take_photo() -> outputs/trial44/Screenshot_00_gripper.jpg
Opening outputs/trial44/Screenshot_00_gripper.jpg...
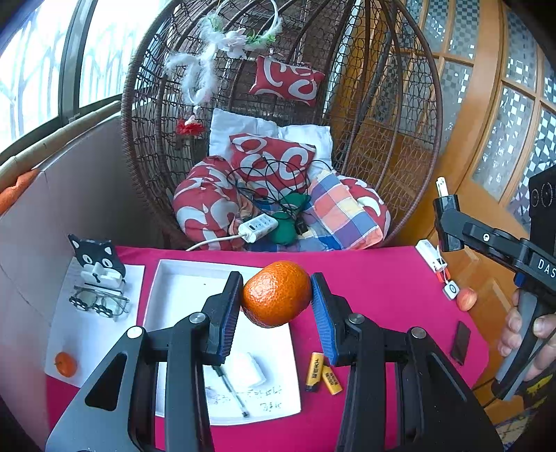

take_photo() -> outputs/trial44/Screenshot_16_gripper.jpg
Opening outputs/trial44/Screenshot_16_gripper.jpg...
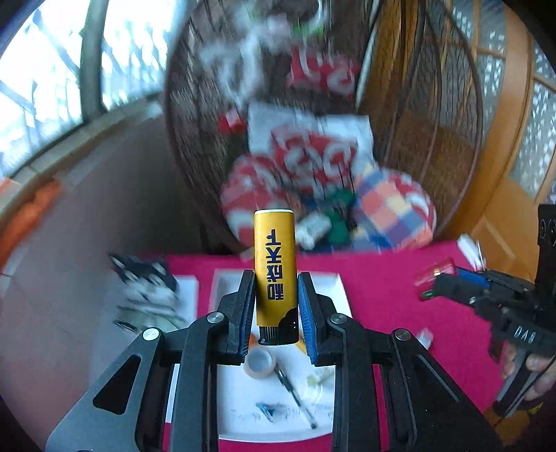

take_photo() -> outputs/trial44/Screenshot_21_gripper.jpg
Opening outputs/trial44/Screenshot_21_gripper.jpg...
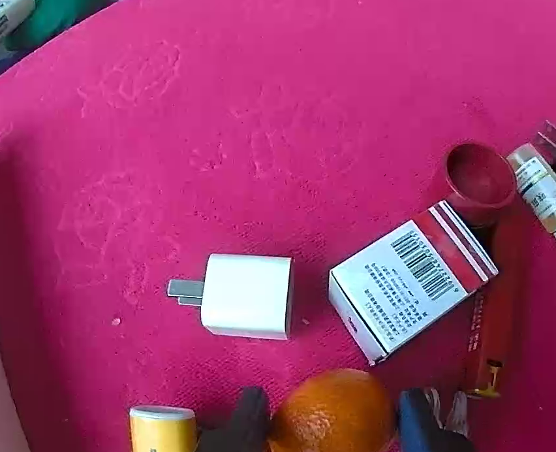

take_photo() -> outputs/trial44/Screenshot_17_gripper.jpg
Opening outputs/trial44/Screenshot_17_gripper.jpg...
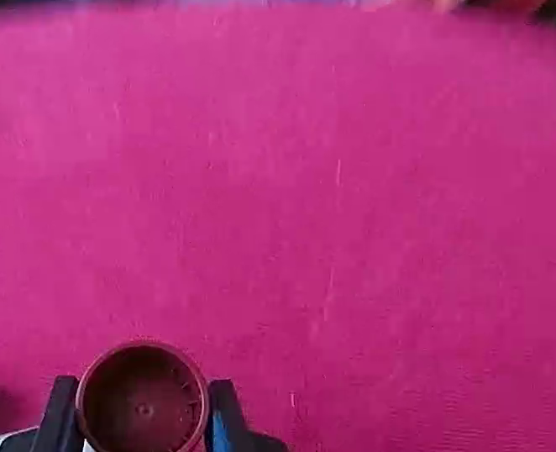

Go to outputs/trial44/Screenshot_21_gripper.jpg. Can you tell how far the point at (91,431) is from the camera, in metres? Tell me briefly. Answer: Approximately 0.137m.
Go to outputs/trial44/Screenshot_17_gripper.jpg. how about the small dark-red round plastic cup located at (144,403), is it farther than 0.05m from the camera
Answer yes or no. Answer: Yes.
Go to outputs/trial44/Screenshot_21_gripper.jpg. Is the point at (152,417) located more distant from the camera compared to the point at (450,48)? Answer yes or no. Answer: No.
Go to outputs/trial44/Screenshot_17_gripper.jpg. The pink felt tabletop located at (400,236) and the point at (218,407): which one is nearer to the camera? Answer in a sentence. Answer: I'd say the point at (218,407).
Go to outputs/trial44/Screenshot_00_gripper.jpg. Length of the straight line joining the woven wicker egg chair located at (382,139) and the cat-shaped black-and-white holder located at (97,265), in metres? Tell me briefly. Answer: About 1.075m.
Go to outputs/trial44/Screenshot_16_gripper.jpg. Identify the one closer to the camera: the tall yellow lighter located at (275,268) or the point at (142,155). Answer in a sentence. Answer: The tall yellow lighter located at (275,268) is closer.
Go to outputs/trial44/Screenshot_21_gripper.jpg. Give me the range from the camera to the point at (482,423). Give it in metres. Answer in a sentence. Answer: It's roughly 0.127m from the lens.
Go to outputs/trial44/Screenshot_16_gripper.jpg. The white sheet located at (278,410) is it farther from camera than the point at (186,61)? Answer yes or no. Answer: No.
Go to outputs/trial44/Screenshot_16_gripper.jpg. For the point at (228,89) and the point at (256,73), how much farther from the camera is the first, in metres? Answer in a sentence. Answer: It's 0.081m deeper.
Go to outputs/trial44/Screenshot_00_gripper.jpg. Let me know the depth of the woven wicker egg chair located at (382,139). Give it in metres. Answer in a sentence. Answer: It's about 0.812m away.
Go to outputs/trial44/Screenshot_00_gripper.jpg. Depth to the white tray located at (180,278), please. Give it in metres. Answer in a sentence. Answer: I'd say 0.426m.
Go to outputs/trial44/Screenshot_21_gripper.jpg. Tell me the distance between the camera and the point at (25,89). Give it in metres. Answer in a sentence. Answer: It's roughly 0.235m from the lens.
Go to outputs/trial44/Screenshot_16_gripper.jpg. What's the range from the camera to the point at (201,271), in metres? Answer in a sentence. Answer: I'd say 0.439m.
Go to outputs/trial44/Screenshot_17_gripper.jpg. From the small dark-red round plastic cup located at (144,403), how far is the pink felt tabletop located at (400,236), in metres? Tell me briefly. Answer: Best guess: 0.149m.
